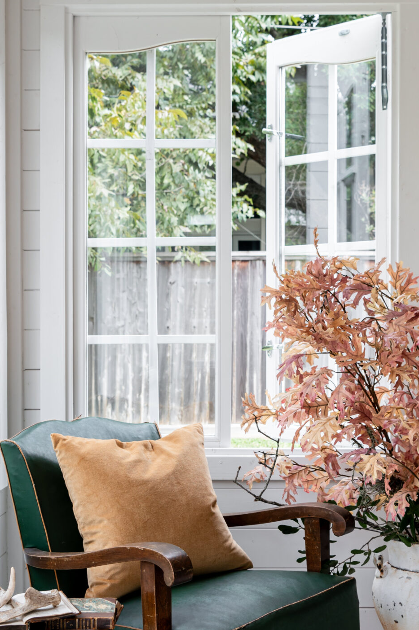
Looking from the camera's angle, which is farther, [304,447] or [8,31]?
[8,31]

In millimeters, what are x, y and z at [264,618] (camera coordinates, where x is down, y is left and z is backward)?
(700, -126, -1755)

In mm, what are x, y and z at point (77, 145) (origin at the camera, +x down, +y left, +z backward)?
(-588, 458, -2732)

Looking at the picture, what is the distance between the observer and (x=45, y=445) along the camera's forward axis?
2.15 meters

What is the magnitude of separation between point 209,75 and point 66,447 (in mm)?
1437

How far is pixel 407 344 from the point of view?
196 centimetres

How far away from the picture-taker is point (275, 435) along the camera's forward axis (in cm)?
297

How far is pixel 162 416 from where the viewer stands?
2.77 meters

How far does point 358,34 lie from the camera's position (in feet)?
9.10

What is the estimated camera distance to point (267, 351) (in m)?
2.94

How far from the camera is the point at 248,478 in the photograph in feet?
7.12

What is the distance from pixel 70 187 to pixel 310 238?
35.6 inches

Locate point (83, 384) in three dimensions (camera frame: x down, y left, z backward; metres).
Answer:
(0.24, 0.44, -2.73)

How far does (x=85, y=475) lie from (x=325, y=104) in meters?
1.66

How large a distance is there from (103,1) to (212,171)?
2.18ft

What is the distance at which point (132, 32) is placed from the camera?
107 inches

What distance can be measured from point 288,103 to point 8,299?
1278mm

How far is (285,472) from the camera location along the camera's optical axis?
213 cm

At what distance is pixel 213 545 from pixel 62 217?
4.01ft

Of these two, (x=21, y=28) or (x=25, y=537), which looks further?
(x=21, y=28)
